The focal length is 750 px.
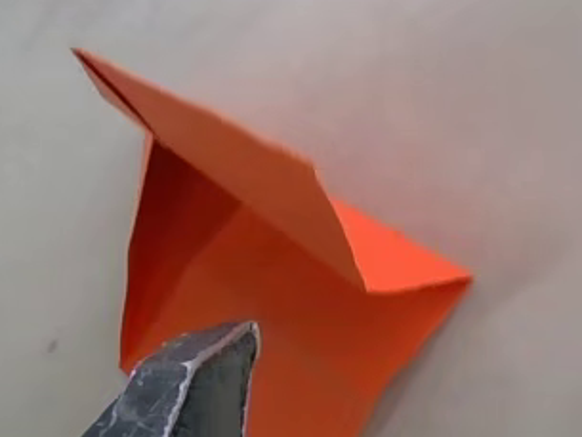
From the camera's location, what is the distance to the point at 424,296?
0.17 m

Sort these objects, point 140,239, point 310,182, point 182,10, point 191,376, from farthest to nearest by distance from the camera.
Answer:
point 182,10, point 140,239, point 310,182, point 191,376

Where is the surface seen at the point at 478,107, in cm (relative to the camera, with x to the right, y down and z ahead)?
(4.9, -2.9, 19.2)

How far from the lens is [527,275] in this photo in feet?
0.53

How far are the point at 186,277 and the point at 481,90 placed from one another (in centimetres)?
9.6

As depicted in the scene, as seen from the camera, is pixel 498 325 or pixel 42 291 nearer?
pixel 498 325

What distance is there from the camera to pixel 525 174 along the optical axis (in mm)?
174

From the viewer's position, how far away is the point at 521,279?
6.40 inches

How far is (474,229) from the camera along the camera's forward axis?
17.5cm

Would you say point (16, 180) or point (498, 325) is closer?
point (498, 325)

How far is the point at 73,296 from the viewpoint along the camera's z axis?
24.3 cm

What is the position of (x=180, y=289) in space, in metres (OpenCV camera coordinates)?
(-0.030, 0.020, 0.214)

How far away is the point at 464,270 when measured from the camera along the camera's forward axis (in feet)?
0.56

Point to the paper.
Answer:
(271, 283)

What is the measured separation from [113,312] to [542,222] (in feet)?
0.42

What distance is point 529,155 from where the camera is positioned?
0.579ft

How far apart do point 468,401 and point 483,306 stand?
22 mm
